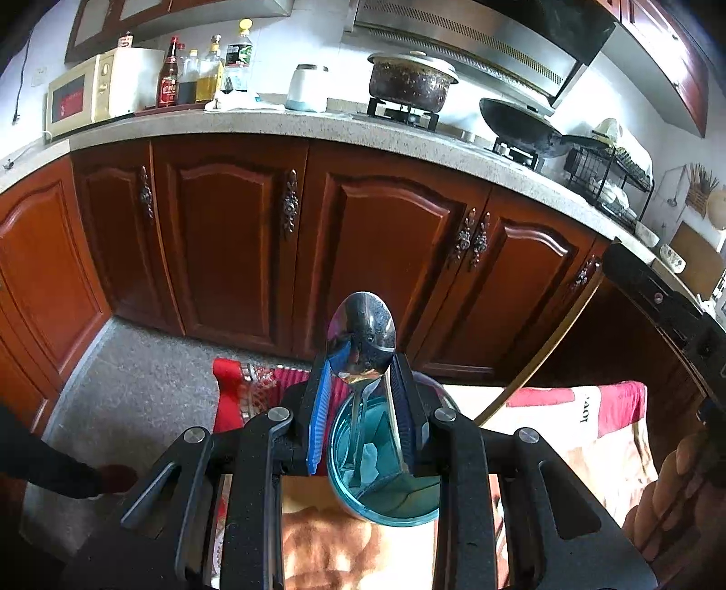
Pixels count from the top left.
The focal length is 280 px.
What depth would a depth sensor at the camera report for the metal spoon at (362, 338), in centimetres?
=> 11.3
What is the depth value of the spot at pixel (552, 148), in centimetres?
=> 59.3
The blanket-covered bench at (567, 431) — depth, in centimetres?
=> 32.3
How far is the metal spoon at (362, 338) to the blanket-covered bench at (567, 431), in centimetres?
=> 44.9
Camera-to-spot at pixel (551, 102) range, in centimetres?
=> 73.9
